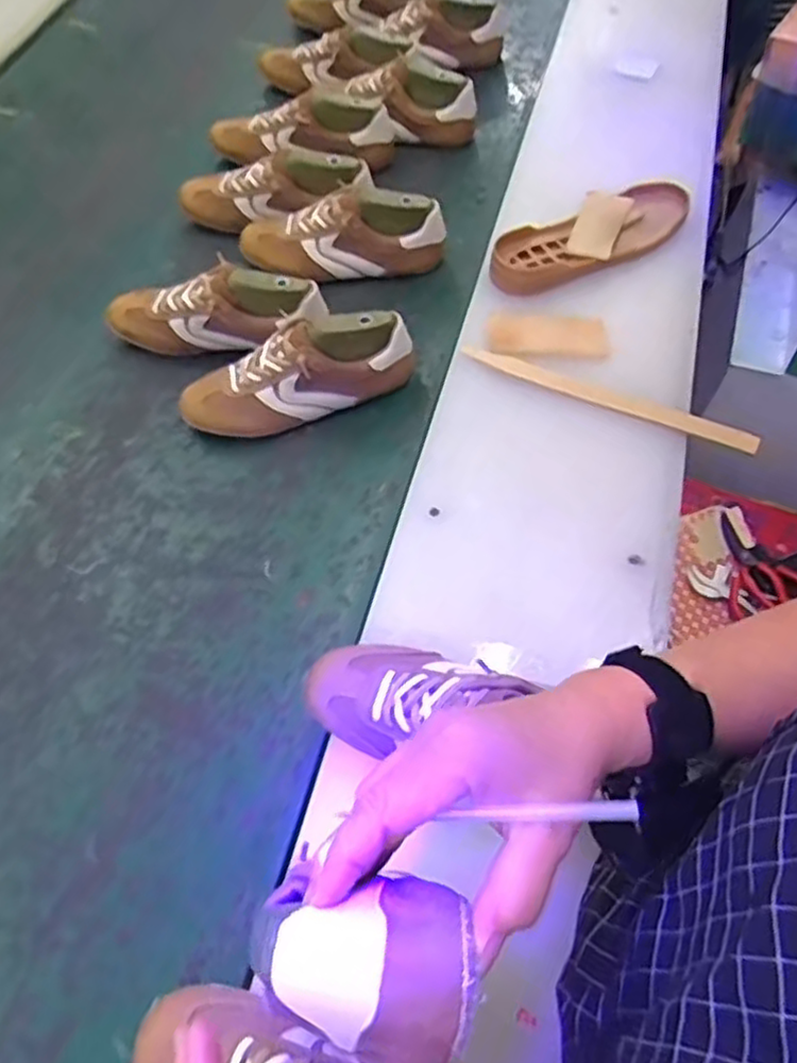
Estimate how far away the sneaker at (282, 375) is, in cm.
78.1
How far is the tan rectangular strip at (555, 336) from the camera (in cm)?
77.6
